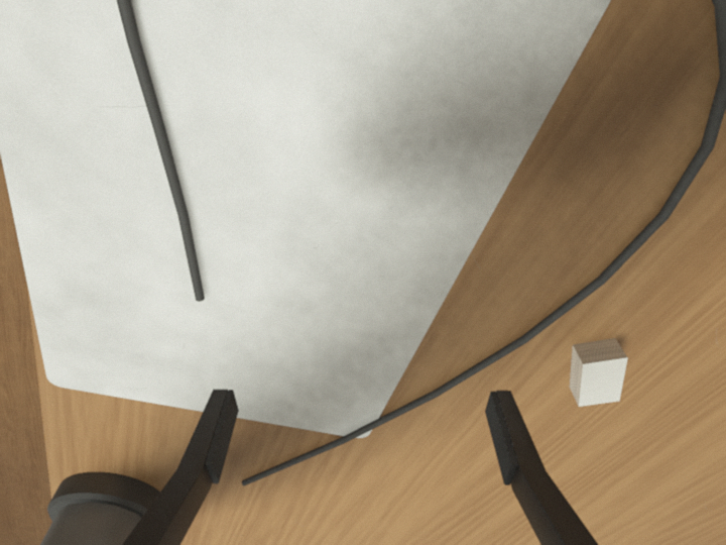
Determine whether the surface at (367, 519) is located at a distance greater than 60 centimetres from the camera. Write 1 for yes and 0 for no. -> 0
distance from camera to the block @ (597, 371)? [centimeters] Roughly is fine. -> 25 centimetres
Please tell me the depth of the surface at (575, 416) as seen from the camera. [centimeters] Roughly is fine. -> 31 centimetres
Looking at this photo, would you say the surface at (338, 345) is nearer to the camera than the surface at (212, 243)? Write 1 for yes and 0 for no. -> 0
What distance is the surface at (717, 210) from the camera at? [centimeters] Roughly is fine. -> 21 centimetres
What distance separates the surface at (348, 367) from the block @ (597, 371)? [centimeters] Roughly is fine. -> 15 centimetres
